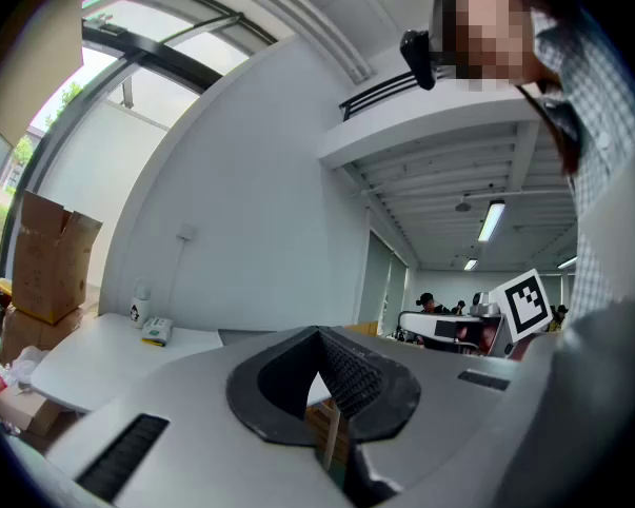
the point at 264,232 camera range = 110.3 centimetres
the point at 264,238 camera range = 110.4 centimetres
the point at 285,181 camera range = 123.0 centimetres
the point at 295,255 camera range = 131.1 centimetres
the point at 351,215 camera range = 196.8 centimetres
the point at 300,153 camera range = 134.0 centimetres
